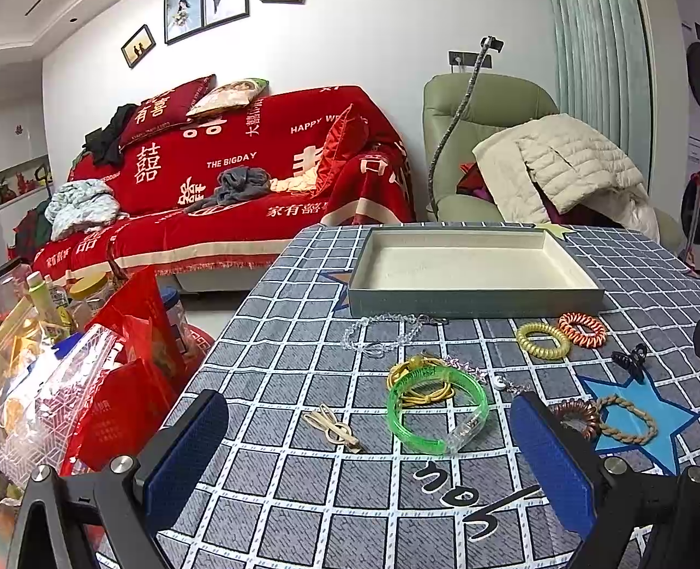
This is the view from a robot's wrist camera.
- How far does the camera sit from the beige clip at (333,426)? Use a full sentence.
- The estimated depth of the beige clip at (333,426) from the camera is 23.4 centimeters.
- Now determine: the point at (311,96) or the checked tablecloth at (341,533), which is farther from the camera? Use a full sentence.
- In this photo, of the point at (311,96) and the checked tablecloth at (341,533), the more distant one is the point at (311,96).
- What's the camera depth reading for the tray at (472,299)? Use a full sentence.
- The camera sees the tray at (472,299) at a depth of 33.3 centimeters.
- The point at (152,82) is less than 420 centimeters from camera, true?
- yes
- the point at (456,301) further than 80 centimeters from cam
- no
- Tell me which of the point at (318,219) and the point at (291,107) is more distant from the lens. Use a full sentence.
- Looking at the point at (318,219) and the point at (291,107), the one further back is the point at (291,107).
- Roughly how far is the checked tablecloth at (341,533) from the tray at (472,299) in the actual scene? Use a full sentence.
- The segment joining the checked tablecloth at (341,533) and the tray at (472,299) has a length of 25.6 centimeters.
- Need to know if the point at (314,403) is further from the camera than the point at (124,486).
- yes
